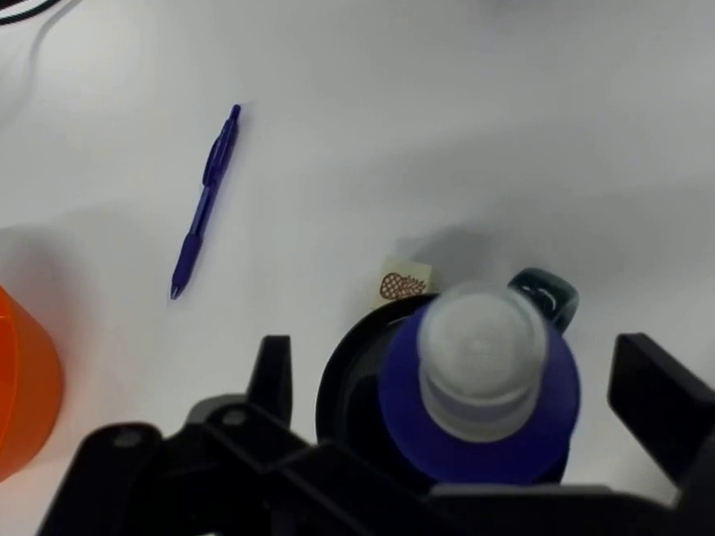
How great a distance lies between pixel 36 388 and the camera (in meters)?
0.369

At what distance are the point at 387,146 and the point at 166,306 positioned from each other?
0.184m

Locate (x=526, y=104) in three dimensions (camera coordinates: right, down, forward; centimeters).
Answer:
(10.0, -9.6, 35.8)

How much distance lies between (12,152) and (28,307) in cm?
14.2

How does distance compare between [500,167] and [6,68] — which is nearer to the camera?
[500,167]

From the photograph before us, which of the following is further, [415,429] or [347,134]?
[347,134]

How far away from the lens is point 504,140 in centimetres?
35.7

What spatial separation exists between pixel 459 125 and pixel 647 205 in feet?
0.380

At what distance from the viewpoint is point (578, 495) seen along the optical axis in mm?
97

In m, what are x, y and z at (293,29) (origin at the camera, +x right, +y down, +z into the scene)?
(-0.046, -0.170, 0.429)

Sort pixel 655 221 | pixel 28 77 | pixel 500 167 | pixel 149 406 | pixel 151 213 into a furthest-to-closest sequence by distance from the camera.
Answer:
pixel 28 77
pixel 151 213
pixel 149 406
pixel 500 167
pixel 655 221

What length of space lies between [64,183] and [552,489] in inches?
18.39

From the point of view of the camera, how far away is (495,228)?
345 millimetres

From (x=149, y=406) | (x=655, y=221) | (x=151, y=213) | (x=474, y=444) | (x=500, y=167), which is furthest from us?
(x=151, y=213)

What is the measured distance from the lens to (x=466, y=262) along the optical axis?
346 mm

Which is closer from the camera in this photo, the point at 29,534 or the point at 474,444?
the point at 474,444

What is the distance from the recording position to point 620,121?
0.337 metres

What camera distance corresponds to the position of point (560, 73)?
0.355 meters

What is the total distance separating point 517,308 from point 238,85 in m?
0.374

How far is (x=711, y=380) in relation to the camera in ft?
0.960

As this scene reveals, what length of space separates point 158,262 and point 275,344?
0.295 metres

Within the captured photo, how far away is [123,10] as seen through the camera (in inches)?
19.39

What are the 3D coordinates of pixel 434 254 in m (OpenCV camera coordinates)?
(0.045, -0.008, 0.353)
